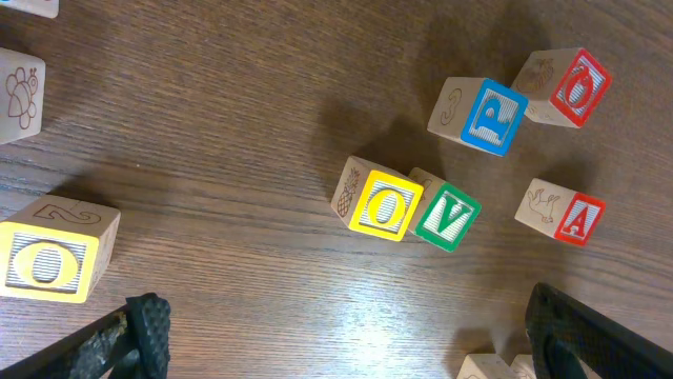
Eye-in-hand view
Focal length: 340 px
Measured side to side, is the small cube at (557, 211) larger than 6.2 cm? Return JSON.
Answer:
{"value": false}
